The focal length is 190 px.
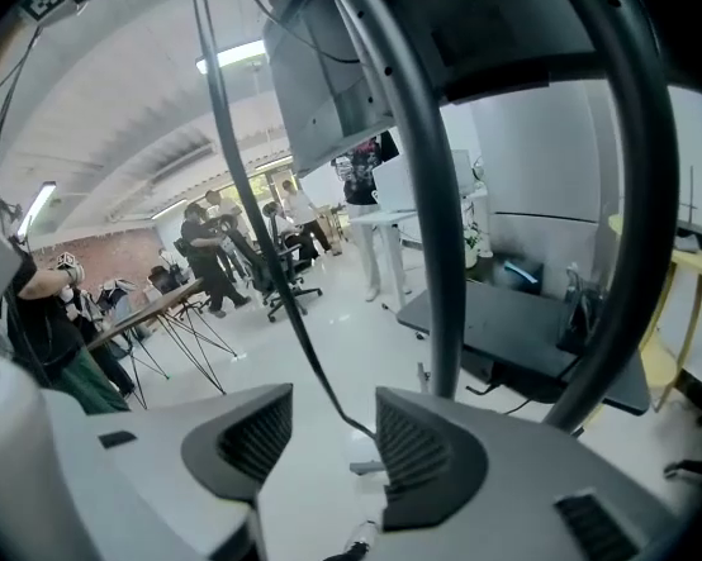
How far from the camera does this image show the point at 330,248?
3.725 meters

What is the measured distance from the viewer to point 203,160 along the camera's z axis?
2610 millimetres

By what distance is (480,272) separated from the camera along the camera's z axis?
2.492ft

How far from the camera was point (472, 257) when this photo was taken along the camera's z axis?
2.643ft

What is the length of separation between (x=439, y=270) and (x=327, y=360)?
1.167m

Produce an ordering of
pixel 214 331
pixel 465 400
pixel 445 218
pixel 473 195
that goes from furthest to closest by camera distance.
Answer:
pixel 214 331, pixel 473 195, pixel 465 400, pixel 445 218

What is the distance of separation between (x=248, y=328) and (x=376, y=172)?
1891 mm

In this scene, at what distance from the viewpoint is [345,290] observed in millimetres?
2118

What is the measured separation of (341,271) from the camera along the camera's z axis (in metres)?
2.704

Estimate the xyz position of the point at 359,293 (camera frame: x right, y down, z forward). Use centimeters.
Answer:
(8.6, 13.1, 197.6)

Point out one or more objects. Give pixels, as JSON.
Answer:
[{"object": "cable", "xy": [264, 246]}]

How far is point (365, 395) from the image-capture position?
902 millimetres

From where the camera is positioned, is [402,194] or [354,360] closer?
[402,194]

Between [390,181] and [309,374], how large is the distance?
1209mm

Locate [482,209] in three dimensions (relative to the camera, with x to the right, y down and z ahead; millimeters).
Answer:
(1186, -645, 1517)

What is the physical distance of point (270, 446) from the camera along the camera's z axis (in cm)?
7.1

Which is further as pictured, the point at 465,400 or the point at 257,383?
the point at 257,383

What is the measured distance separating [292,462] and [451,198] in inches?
41.22
